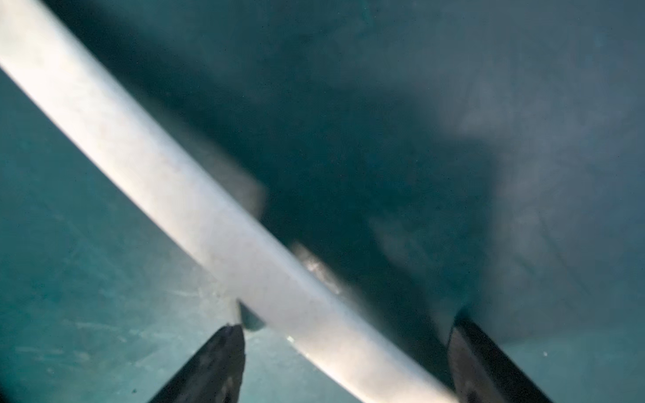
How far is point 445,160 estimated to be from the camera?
0.07 meters

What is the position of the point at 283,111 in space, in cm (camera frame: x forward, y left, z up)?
(7.3, 1.0, 2.1)

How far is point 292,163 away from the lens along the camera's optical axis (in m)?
0.08

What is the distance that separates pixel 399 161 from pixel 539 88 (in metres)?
0.04

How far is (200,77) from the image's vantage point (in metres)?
0.07

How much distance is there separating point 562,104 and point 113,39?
107 millimetres

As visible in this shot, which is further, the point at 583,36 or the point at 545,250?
the point at 545,250

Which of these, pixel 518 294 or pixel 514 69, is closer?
pixel 514 69

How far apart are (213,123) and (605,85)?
94mm

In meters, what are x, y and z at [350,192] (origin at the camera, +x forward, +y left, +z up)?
(0.080, -0.008, 0.003)

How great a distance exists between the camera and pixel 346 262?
8.9cm

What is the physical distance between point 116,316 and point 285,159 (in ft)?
0.27

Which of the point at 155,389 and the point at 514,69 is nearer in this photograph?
the point at 514,69

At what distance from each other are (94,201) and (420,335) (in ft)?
0.35

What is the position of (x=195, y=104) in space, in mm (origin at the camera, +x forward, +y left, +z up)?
(75, 32, 23)

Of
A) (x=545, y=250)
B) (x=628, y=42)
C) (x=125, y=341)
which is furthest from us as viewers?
(x=125, y=341)

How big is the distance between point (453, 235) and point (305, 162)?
45 millimetres

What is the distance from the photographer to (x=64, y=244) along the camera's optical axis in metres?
0.10

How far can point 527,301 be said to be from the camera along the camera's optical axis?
0.09 metres

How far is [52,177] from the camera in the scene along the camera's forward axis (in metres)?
0.09

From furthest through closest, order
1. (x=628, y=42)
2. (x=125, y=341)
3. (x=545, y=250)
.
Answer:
(x=125, y=341) > (x=545, y=250) > (x=628, y=42)

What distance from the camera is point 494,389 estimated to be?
0.231 ft

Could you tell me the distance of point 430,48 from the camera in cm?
6.4
